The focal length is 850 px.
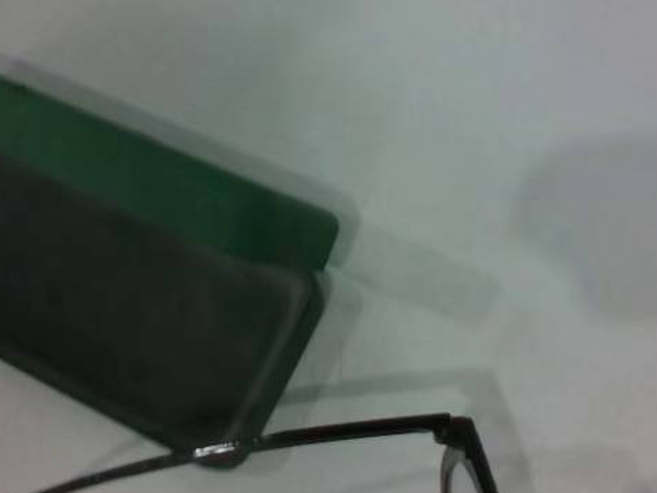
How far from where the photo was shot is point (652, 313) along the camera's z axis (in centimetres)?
25.0

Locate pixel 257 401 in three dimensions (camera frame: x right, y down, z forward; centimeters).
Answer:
(-2.2, 4.7, 25.5)

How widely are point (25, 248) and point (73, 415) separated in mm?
59

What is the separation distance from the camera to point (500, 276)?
261 millimetres

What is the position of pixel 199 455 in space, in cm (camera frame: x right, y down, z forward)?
(-3.9, 6.4, 25.5)

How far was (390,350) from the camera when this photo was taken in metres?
0.259

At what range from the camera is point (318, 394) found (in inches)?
10.14

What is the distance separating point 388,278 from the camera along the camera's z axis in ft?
0.876

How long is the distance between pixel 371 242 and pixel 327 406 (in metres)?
0.054

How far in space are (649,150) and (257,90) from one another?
0.129 metres

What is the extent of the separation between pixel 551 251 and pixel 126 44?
16.8 centimetres

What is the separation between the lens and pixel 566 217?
263 millimetres

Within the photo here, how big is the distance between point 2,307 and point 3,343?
0.013 m

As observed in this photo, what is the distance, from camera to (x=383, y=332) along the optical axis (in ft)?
0.856

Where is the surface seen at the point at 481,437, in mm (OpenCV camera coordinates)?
(44, 56, 247)

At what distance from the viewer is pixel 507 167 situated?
272mm

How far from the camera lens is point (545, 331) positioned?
25.3cm
